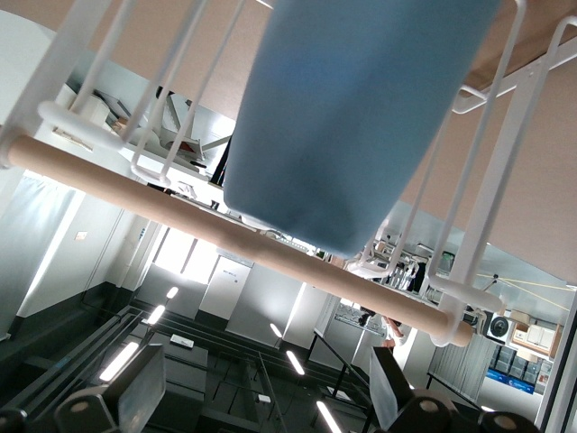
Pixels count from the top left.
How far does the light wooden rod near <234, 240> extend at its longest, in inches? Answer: My estimate is 8.6 in.
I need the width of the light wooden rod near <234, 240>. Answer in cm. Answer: 1.2 cm
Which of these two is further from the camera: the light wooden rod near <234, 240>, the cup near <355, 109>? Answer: I'd go with the light wooden rod.
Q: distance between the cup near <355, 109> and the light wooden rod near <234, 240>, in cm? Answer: ~8.3 cm
